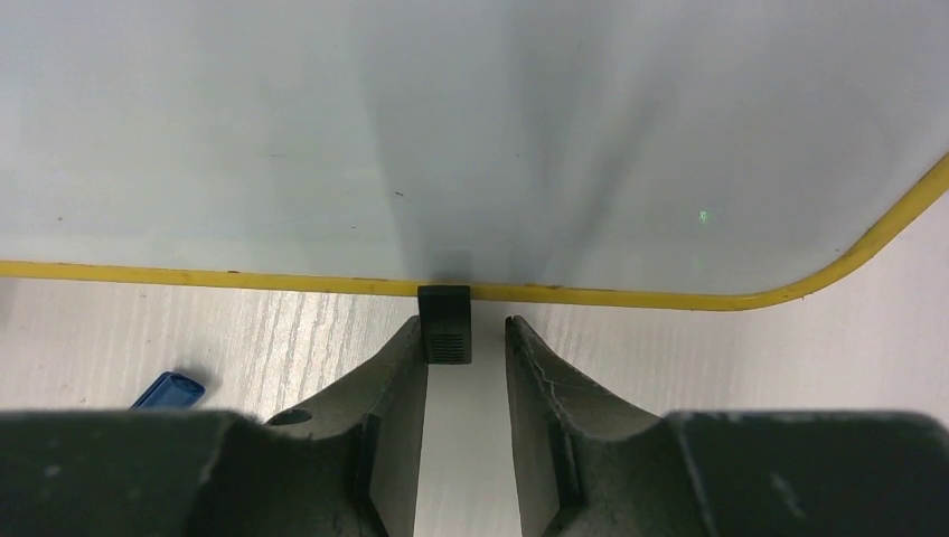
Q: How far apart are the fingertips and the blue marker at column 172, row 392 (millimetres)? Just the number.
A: 92
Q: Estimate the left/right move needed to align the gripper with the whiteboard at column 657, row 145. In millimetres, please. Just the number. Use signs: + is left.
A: -49
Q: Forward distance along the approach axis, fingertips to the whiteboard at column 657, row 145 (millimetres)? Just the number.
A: 22
